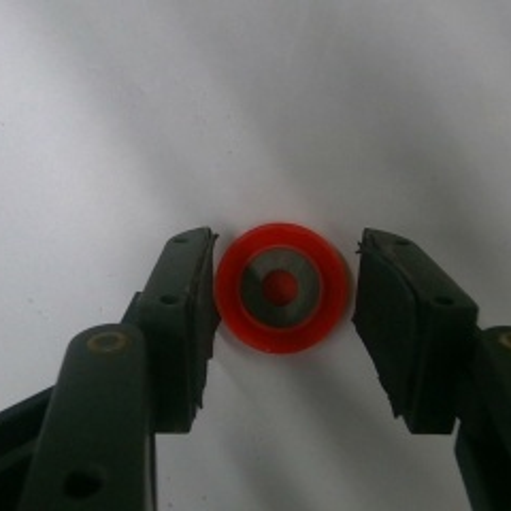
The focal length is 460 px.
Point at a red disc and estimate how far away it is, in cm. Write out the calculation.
Location: (303, 292)
Endpoints: (235, 241), (327, 333)
Span in pixels = sqrt((327 - 235)**2 + (333 - 241)**2) = 130 px
Real span ~ 2.9 cm
Distance from the camera = focal length * real span / span in pixels = 460 * 2.9 / 130 = 10.3 cm
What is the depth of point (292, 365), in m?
0.110
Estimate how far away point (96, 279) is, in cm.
11.2
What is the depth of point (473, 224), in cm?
11.1
